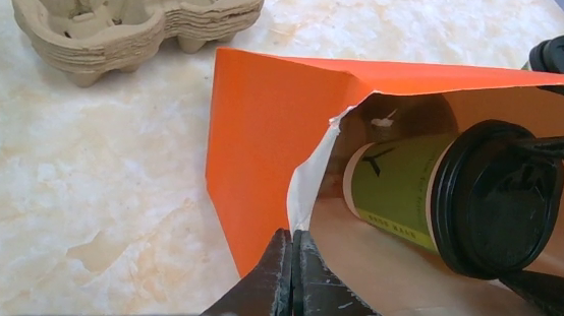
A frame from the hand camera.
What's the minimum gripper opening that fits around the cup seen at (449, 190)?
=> 110 millimeters
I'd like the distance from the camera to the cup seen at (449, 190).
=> 229 millimeters
